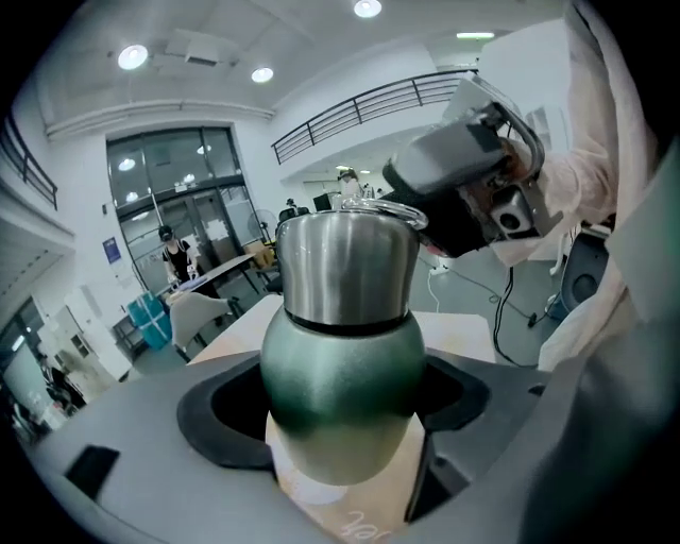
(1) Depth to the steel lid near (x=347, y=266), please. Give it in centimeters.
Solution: 7 centimeters, roughly.
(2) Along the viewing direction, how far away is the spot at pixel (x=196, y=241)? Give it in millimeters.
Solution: Approximately 3081 millimeters.
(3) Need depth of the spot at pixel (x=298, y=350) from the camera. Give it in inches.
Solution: Depth: 3 inches.
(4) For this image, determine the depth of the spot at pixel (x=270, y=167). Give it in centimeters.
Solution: Estimated at 446 centimeters.
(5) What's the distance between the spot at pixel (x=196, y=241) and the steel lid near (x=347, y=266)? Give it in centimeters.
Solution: Somewhere around 469 centimeters.
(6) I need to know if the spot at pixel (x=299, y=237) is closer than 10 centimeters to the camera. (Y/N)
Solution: Y
